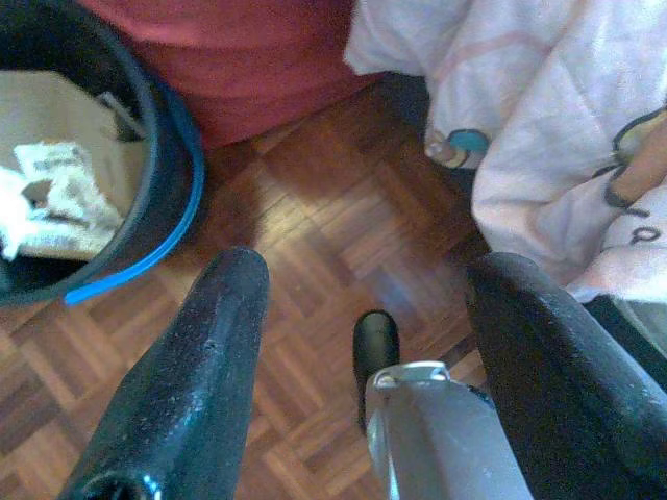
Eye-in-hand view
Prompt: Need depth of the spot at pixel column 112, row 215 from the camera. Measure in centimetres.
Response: I'd say 53.2 cm.

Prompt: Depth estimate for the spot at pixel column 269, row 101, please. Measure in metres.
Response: Close to 0.532 m.

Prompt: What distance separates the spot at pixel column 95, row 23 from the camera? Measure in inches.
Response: Depth: 14.7 in.

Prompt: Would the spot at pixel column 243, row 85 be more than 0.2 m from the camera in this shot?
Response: Yes.

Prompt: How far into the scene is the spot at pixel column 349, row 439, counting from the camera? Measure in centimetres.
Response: It's 65.1 cm away.

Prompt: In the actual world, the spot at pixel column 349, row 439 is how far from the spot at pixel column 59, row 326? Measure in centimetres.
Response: ~48.5 cm

